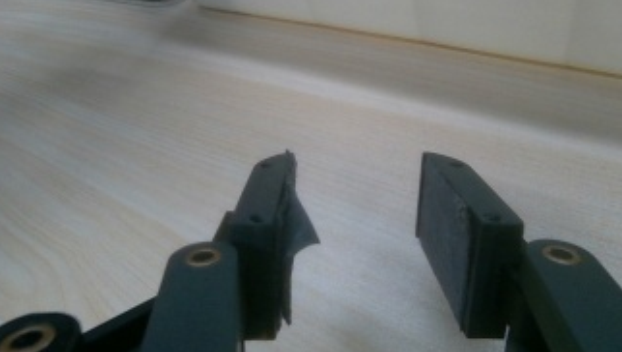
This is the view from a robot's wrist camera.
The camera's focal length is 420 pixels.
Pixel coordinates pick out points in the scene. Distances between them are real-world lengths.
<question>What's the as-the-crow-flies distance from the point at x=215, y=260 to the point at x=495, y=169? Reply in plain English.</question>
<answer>approx 0.107 metres</answer>
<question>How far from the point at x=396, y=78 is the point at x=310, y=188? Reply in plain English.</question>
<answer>Roughly 0.062 metres.</answer>
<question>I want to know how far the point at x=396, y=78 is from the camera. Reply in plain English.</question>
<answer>Estimated at 0.178 metres.</answer>
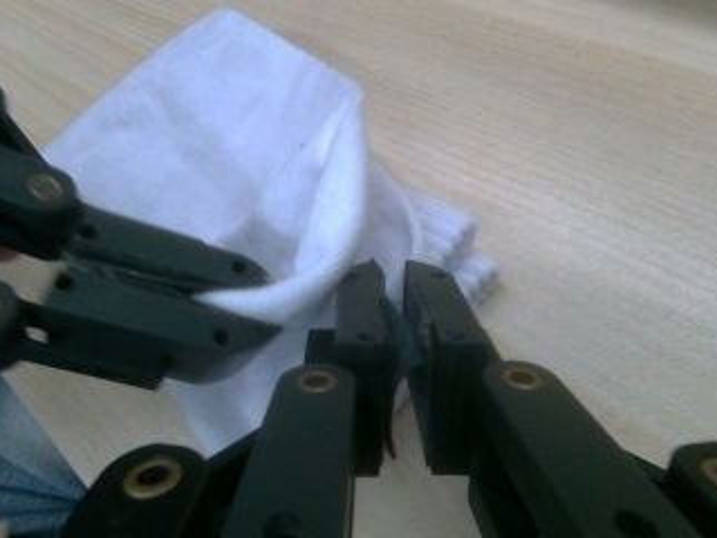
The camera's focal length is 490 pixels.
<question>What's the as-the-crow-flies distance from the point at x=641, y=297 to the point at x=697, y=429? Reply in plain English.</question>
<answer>approx 0.030 metres</answer>
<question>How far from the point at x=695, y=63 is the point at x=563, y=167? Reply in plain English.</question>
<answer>Roughly 0.039 metres.</answer>
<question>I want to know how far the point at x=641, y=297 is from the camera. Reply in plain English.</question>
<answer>Estimated at 0.113 metres.</answer>
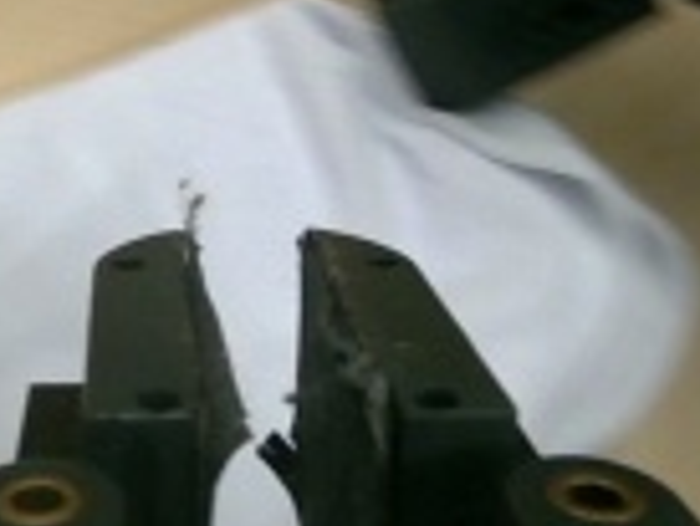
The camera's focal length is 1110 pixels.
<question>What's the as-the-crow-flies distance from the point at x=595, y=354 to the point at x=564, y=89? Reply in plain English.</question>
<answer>approx 0.086 metres</answer>
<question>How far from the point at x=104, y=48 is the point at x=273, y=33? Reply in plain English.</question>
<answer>Roughly 0.036 metres.</answer>
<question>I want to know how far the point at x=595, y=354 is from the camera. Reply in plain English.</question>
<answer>Estimated at 0.180 metres.</answer>
